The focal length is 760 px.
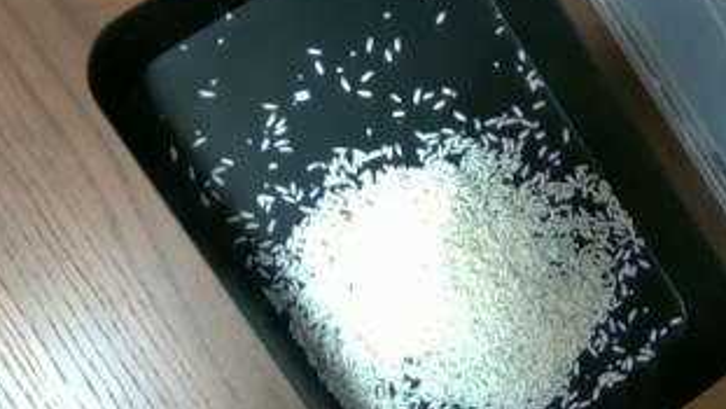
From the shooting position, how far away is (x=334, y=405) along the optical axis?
349 millimetres

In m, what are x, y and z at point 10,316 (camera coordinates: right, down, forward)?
(-0.154, 0.049, 0.338)

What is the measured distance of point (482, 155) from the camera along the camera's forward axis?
359 millimetres

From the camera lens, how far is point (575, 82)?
36.0cm

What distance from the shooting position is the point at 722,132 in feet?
1.157

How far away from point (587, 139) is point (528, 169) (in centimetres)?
3.3

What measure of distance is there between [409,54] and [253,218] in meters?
0.105

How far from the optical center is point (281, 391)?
347mm

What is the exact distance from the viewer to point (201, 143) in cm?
34.8

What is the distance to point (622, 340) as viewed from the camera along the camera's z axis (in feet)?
1.187

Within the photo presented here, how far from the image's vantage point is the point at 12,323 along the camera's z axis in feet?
1.109

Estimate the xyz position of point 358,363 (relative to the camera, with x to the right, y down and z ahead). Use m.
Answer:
(-0.002, 0.074, 0.350)

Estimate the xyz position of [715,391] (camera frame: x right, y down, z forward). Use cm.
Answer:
(17.7, 9.4, 36.7)

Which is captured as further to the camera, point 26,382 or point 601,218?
point 601,218

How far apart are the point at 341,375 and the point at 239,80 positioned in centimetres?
14.2

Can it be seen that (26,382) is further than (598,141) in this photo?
No

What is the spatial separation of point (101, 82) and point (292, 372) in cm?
15.3

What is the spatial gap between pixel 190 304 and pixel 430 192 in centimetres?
12.1

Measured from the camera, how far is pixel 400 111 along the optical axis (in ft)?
1.170

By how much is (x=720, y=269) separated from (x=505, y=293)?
0.349 ft
